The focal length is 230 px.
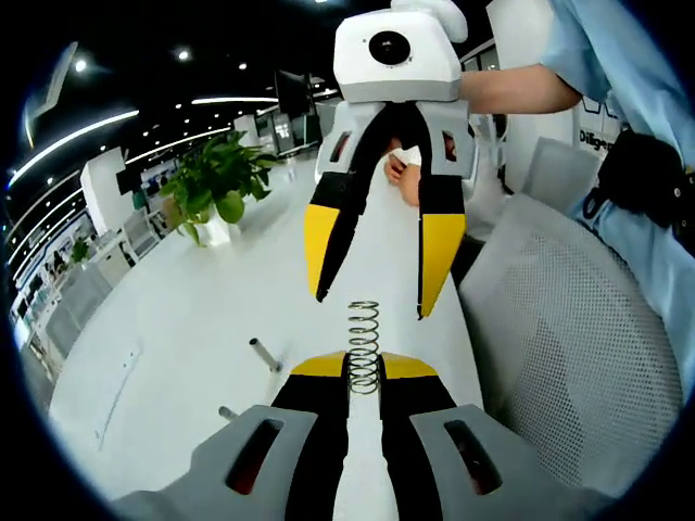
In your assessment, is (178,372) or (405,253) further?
(405,253)

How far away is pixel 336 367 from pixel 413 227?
42.2cm

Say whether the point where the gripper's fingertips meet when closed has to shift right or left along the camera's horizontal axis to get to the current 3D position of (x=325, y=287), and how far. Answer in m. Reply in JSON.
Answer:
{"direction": "left", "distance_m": 0.022}

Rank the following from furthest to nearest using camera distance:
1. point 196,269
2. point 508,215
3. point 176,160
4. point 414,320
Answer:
point 176,160 → point 196,269 → point 414,320 → point 508,215

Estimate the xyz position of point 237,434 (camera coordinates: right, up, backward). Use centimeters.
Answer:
(-3.4, -5.1, -4.3)

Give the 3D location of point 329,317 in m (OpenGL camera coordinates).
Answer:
(-0.040, -0.087, -0.309)

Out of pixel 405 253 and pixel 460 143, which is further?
pixel 405 253

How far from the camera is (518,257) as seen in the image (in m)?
0.205

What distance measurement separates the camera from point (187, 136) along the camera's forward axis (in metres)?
4.217

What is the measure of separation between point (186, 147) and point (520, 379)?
695.6 centimetres

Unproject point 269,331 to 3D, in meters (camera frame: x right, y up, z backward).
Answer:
(-0.128, -0.111, -0.301)

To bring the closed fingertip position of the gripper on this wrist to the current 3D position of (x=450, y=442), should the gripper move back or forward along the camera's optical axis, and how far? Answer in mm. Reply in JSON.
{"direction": "back", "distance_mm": 72}

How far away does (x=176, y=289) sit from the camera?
0.441 meters

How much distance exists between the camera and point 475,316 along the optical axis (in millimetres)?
261

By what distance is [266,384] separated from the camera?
22.8cm

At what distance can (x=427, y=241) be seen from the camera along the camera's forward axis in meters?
0.102

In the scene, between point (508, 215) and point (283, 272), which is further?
point (283, 272)

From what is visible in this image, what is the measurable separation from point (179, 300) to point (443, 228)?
0.548m

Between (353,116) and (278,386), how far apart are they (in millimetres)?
276

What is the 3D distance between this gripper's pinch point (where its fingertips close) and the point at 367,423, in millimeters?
123

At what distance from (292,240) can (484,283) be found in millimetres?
420

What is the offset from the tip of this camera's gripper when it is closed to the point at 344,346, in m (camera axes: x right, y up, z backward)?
(-0.020, -0.054, -0.148)

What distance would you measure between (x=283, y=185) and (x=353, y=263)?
0.833 metres

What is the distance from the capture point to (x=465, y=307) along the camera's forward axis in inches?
11.20

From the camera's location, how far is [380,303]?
31.6cm

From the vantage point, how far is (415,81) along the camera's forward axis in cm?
10.2

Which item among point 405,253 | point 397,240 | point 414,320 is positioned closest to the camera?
point 414,320
